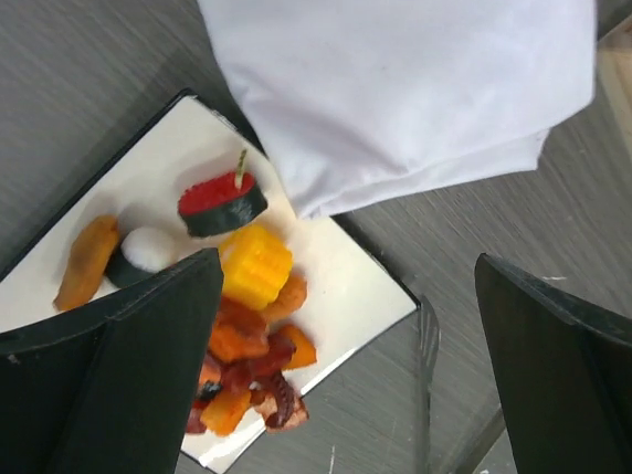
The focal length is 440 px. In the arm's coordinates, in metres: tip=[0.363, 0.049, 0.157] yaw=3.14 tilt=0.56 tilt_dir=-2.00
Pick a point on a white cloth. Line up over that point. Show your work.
White cloth: pixel (391, 70)
Going straight down, the gripper lands at: (303, 175)
Offset right in the picture ≈ 0.058 m
Offset up in the picture ≈ 0.054 m
Picture right, in the arm's axes = (cos(yaw), sin(yaw)) = (cos(3.14), sin(3.14)) = (-1.000, 0.002)
Picture up, in the arm's axes = (-sin(yaw), cos(yaw)) = (-0.002, -1.000)
Move = offset right * picture right + offset up * picture up = 0.058 * (-1.000, 0.002) + 0.054 * (-0.002, -1.000) = (-0.058, -0.054) m
Goal = tip + move = (0.363, 0.049) + (-0.058, -0.054) = (0.305, -0.005) m
Distance to move = sqrt((-0.058)^2 + (-0.054)^2) = 0.079 m
Lined up already (within 0.02 m)? 0.079 >= 0.02, so no
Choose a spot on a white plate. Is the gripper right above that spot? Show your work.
White plate: pixel (355, 302)
Going straight down, the gripper lands at: (303, 175)
Offset right in the picture ≈ 0.037 m
Offset up in the picture ≈ -0.105 m
Picture right, in the arm's axes = (cos(yaw), sin(yaw)) = (cos(3.14), sin(3.14)) = (-1.000, 0.002)
Picture up, in the arm's axes = (-sin(yaw), cos(yaw)) = (-0.002, -1.000)
Move = offset right * picture right + offset up * picture up = 0.037 * (-1.000, 0.002) + (-0.105) * (-0.002, -1.000) = (-0.037, 0.105) m
Goal = tip + move = (0.363, 0.049) + (-0.037, 0.105) = (0.326, 0.154) m
Distance to move = sqrt((-0.037)^2 + 0.105^2) = 0.111 m
Lined up (within 0.02 m)? 0.111 >= 0.02, so no
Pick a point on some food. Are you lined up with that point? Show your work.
Food: pixel (94, 244)
Going straight down, the gripper lands at: (303, 175)
Offset right in the picture ≈ -0.114 m
Offset up in the picture ≈ -0.034 m
Picture right, in the arm's axes = (cos(yaw), sin(yaw)) = (cos(3.14), sin(3.14)) = (-1.000, 0.002)
Picture up, in the arm's axes = (-sin(yaw), cos(yaw)) = (-0.002, -1.000)
Move = offset right * picture right + offset up * picture up = -0.114 * (-1.000, 0.002) + (-0.034) * (-0.002, -1.000) = (0.114, 0.034) m
Goal = tip + move = (0.363, 0.049) + (0.114, 0.034) = (0.477, 0.083) m
Distance to move = sqrt(0.114^2 + 0.034^2) = 0.119 m
Lined up (within 0.02 m)? 0.119 >= 0.02, so no
